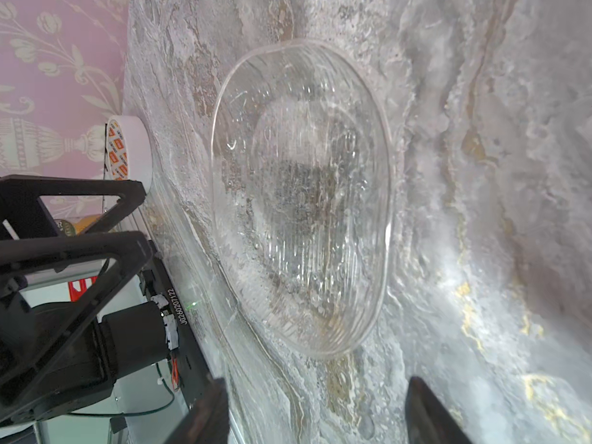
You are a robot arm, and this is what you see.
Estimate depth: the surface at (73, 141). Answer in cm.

51 cm

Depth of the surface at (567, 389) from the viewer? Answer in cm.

10 cm

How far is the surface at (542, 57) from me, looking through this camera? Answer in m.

0.09 m

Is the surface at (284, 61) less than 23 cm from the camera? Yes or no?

yes

